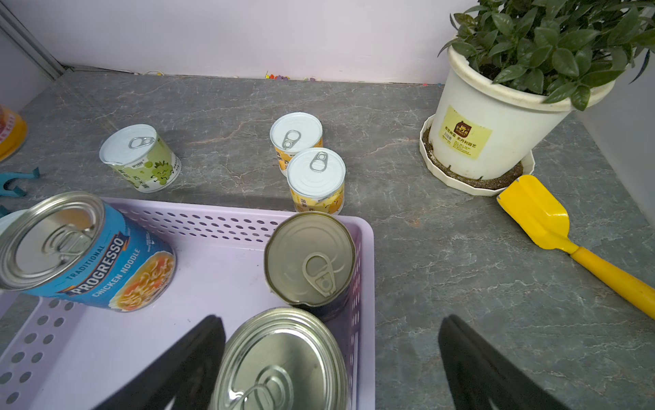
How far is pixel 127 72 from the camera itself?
0.535 meters

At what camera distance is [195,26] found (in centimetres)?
45.3

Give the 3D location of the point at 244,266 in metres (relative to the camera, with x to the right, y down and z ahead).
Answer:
(-0.107, 0.079, 0.292)

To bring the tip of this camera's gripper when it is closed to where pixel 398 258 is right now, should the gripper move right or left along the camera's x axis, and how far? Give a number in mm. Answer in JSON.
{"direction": "right", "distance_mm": 88}

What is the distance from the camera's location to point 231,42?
46.8cm

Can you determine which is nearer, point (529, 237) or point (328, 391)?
point (328, 391)

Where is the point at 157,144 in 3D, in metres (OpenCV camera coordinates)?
(-0.250, -0.075, 0.334)

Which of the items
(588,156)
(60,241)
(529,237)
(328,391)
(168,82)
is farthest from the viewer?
(168,82)

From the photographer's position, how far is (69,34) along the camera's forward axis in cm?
49.5

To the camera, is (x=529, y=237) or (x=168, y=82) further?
(x=168, y=82)

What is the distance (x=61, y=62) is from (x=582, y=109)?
96.6cm

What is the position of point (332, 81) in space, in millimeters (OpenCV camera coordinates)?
(8, -238, 498)

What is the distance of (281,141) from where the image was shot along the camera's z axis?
32.0cm

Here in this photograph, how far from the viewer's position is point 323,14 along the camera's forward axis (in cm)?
41.2

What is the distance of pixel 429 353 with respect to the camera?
0.239m

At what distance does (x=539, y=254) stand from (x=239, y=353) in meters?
0.353

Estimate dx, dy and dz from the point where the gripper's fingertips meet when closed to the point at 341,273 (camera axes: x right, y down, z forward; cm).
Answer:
(0.9, 0.3, 8.2)

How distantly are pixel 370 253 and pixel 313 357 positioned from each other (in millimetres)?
93

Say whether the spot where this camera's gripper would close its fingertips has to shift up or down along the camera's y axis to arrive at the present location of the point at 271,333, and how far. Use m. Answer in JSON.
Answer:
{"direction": "down", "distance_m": 0.035}

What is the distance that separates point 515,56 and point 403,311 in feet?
0.917

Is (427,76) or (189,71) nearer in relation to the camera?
(427,76)

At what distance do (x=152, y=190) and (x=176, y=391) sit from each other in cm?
36.9

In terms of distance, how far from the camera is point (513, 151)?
0.958 feet

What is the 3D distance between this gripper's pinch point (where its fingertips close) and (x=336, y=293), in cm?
7.5

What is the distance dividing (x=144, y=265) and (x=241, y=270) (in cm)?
9.8

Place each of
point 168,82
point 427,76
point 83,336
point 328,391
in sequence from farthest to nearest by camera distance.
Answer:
point 168,82, point 427,76, point 83,336, point 328,391

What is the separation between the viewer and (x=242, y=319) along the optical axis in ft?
0.849
